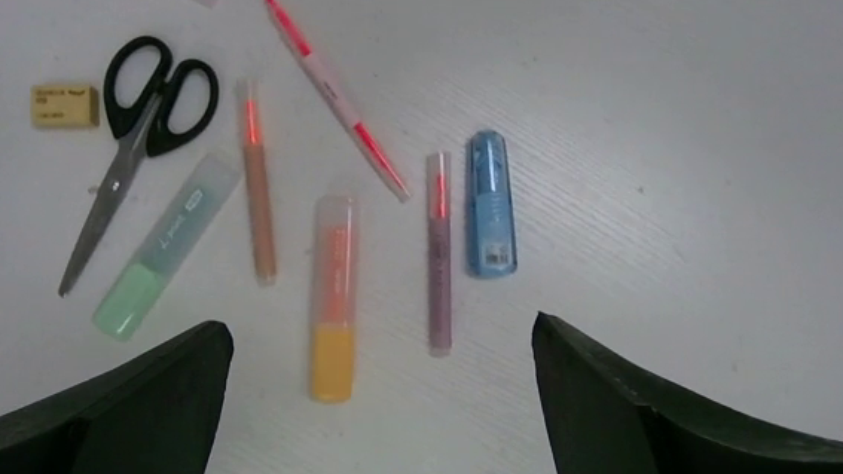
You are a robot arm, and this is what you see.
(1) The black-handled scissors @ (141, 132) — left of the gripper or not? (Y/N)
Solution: Y
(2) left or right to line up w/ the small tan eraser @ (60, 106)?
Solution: Left.
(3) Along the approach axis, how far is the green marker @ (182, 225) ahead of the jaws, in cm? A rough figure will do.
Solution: Estimated 14 cm.
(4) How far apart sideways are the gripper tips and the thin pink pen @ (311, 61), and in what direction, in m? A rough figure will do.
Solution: Looks like 0.05 m to the left.
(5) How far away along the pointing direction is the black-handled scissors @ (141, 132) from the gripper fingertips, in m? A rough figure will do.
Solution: 0.19 m from the fingertips.
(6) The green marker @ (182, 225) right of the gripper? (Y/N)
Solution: N
